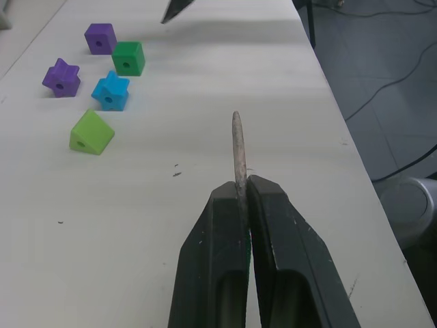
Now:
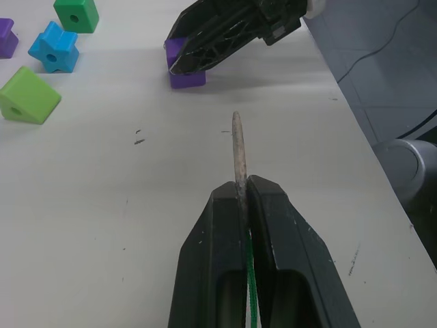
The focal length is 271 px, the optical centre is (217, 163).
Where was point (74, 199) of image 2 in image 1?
[125, 220]
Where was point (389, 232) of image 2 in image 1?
[386, 265]
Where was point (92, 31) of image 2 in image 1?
[140, 74]
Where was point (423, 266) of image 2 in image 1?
[413, 297]
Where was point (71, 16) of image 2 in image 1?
[124, 63]
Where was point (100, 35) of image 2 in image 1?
[147, 78]
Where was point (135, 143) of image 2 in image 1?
[173, 175]
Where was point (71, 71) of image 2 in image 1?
[122, 109]
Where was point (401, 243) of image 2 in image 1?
[396, 276]
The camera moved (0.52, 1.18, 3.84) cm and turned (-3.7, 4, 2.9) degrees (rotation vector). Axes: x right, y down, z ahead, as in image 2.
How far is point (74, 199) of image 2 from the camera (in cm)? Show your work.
Match in image 1: (125, 220)
Lens distortion: small
With the camera's turn undone = (125, 220) rotated by (3.7, -4, -2.9) degrees = (107, 208)
Disparity in x = 107 - 74 = 33 px
Pixels from centre = 107 - 217 = -110 px
Depth = (focal length * move right - pixels from centre * move ahead) / disparity = (271 * 0.52 - (-110) * 3.84) / 33 = (140.92 - (-422.4)) / 33 = 563.32 / 33 = 17.1 cm
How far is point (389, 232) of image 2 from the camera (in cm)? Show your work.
Match in image 1: (386, 265)
Lens distortion: small
With the camera's turn undone = (386, 265) rotated by (3.7, -4, -2.9) degrees = (362, 234)
Disparity in x = 362 - 389 = -27 px
Pixels from centre = 362 - 217 = 145 px
Depth = (focal length * move right - pixels from centre * move ahead) / disparity = (271 * 0.52 - 145 * 3.84) / (-27) = (140.92 - 556.8) / (-27) = -415.88 / (-27) = 15.4 cm
